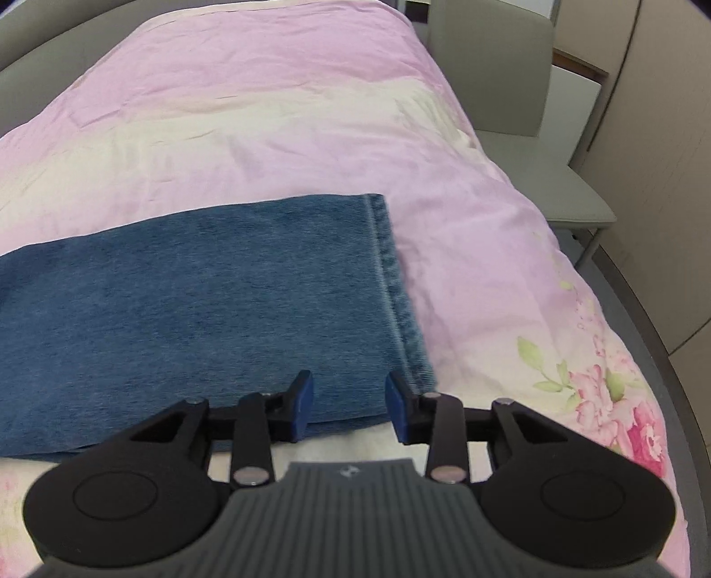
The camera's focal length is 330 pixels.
Along the viewing direction, how far away is the grey chair at pixel (511, 88)? In mm, please.
Answer: In this image, the depth of the grey chair at pixel (511, 88) is roughly 772 mm.
How much distance separates the camera from the bedspread at pixel (274, 110)? In mm, please.
Answer: The z-distance from the camera to the bedspread at pixel (274, 110) is 427 mm.
Determine whether the spot at (377, 419) is positioned at a distance of less than 110 mm from the camera.
Answer: Nope
Are the camera and the spot at (386, 431) separated by more than 350 mm?
Answer: Nope
